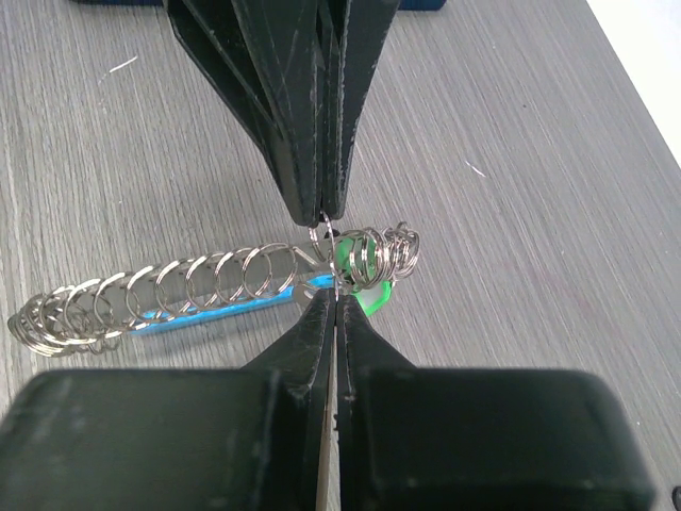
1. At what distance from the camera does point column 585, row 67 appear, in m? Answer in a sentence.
Point column 585, row 67 is at a depth of 0.511 metres.
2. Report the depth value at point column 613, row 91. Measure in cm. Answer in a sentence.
In this image, the depth of point column 613, row 91 is roughly 51.6 centimetres.
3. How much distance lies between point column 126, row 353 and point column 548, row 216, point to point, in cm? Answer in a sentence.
A straight line from point column 126, row 353 to point column 548, row 216 would be 36.5 centimetres long.
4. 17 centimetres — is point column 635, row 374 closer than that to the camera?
Nope
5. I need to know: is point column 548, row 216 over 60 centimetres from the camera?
Nope
